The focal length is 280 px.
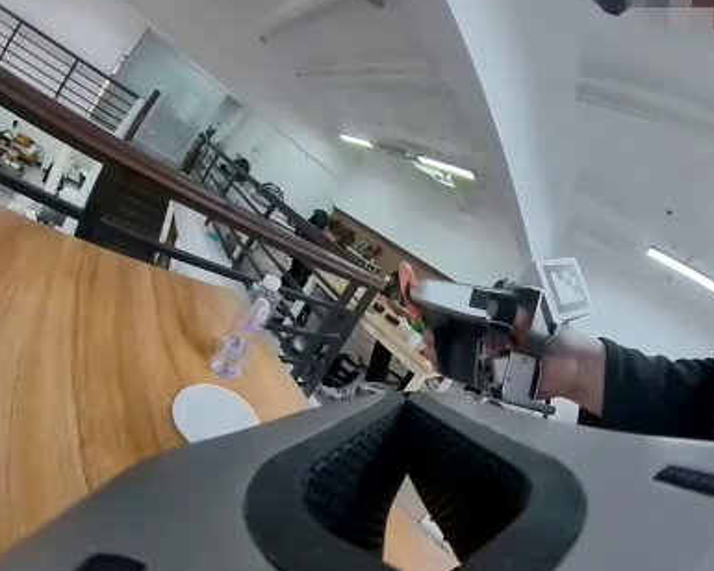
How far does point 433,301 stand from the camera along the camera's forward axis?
268 mm

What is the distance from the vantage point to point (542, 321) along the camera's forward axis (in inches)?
9.59

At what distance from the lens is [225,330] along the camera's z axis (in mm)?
644

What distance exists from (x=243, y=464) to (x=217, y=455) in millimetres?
10

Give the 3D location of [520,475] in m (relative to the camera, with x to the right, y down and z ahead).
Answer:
(0.043, 0.055, 0.064)

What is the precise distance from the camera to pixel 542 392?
9.88 inches

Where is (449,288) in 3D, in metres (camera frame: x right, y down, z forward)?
(0.091, 0.004, 0.270)

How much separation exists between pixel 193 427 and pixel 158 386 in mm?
86

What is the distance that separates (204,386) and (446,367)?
397 millimetres

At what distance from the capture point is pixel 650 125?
104.9cm

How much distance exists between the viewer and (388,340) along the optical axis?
48.65 inches

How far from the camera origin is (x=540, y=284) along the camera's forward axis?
254mm

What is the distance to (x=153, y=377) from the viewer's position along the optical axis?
1.316 feet

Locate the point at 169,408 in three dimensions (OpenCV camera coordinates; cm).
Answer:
(-28.0, 18.3, 37.7)

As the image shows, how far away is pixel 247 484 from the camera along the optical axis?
0.07 meters
